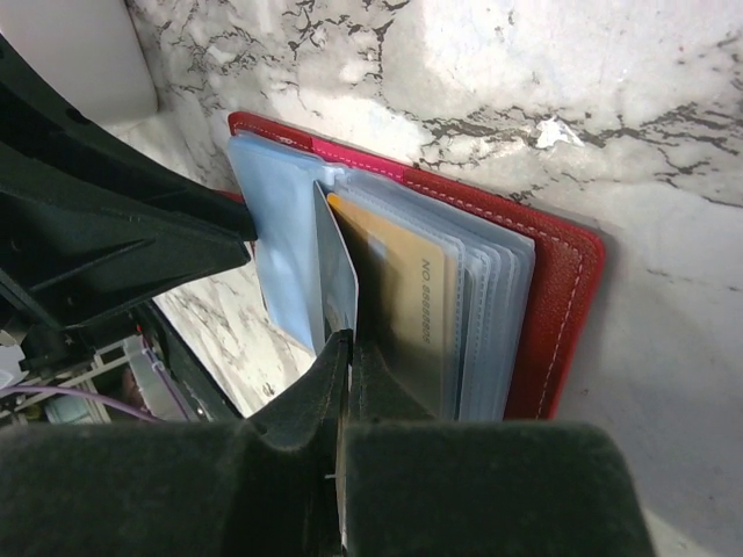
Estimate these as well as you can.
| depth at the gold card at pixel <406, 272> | 4.6 inches |
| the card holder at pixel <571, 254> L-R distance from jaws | right by 1.8 inches |
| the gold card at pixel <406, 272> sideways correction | right by 0.5 inches |
